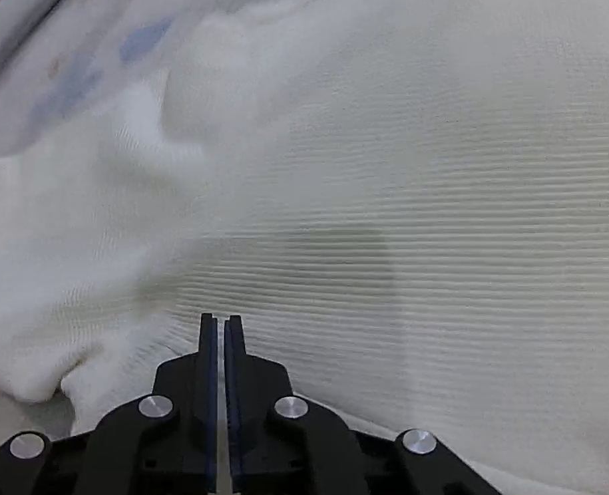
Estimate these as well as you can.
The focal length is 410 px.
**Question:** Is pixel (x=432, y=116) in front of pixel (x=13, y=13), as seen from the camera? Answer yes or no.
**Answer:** Yes

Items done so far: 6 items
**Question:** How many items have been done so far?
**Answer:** 6 items have been done so far.

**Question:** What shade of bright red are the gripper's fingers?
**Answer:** They aren't red; they're black.

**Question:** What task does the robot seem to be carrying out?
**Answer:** It seems to be handling a piece of cloth, perhaps to pick it up or fold it.

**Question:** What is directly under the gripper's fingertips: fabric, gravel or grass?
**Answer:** Fabric

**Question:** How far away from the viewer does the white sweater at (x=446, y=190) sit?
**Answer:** Approx. 14.7 cm

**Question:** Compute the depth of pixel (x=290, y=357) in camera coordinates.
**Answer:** Approx. 13.6 cm

